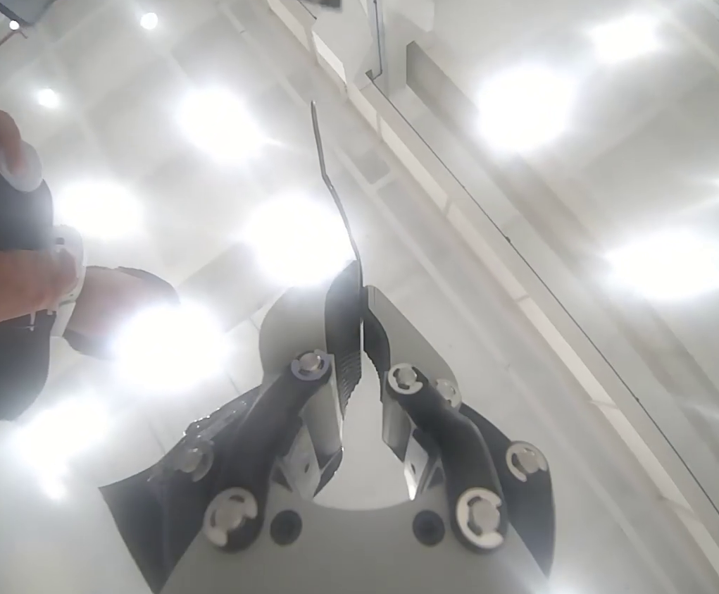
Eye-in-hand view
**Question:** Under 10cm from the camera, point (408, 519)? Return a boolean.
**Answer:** true

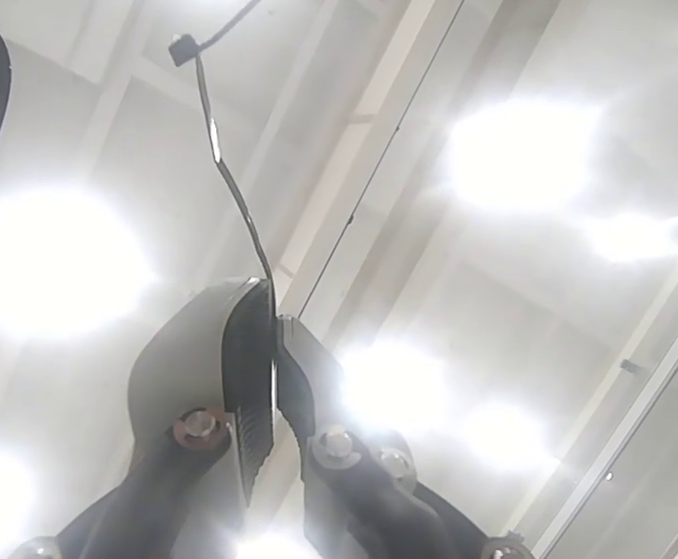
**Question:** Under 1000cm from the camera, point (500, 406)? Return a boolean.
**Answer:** true

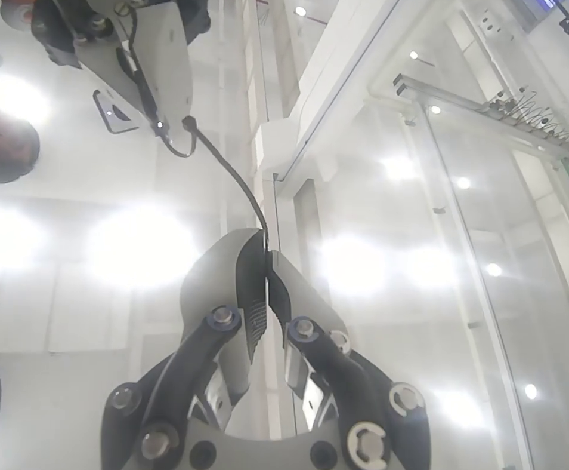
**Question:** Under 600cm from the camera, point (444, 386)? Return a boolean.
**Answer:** true

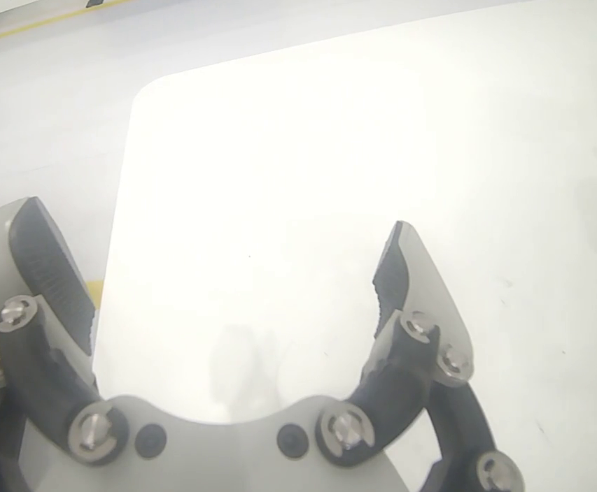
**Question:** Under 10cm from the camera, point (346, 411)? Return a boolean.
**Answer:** true

